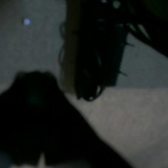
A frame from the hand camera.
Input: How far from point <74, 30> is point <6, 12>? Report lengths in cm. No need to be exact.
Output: 21
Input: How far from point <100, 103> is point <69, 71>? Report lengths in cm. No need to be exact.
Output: 18
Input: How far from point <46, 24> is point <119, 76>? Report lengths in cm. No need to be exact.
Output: 31
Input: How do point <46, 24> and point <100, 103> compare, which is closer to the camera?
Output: point <46, 24>
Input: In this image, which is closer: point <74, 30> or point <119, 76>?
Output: point <74, 30>
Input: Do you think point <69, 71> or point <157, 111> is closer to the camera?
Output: point <69, 71>
